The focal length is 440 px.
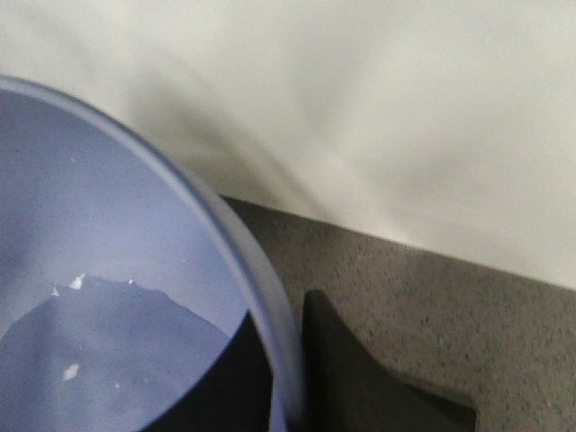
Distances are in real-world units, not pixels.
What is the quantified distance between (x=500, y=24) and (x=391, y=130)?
8.6cm

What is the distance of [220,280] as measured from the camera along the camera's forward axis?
0.457 feet

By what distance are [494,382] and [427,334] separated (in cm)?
5.3

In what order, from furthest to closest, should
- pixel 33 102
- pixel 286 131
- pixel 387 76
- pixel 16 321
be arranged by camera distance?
pixel 286 131, pixel 387 76, pixel 16 321, pixel 33 102

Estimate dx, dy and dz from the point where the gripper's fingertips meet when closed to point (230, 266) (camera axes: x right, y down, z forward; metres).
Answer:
(-0.018, -0.015, 0.007)

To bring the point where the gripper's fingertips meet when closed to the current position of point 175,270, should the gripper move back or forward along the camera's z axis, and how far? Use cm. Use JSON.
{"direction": "forward", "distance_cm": 2.7}

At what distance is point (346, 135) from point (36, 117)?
0.637 feet

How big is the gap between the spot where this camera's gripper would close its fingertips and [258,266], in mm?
18

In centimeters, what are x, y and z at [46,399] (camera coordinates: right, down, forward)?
(-8.1, 6.4, 14.7)

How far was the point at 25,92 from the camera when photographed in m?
0.12

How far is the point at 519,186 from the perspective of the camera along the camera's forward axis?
28.0cm

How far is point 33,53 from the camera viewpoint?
309 mm

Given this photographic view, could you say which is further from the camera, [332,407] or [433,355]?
[433,355]

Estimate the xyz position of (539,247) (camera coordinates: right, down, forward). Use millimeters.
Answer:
(182, 30, 327)

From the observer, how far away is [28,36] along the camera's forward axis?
0.30 metres

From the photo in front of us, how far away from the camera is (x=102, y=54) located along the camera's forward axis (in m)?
0.29

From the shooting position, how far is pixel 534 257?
1.119 feet

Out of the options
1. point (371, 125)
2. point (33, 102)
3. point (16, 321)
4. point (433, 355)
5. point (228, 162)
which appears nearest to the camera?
point (33, 102)

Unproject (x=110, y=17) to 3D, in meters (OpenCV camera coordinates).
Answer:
(-0.107, -0.111, 0.262)

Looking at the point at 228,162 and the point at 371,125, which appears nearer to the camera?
the point at 371,125

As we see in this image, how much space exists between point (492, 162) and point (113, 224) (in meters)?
0.22

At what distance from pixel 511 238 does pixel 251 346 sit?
297mm

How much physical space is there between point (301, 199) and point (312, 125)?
3.70 inches

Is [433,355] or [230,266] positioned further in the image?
[433,355]

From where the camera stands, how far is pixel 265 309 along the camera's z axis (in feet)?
0.33

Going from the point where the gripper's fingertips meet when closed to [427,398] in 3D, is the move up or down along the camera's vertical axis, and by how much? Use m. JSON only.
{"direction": "down", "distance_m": 0.101}

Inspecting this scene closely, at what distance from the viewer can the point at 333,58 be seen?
0.24m
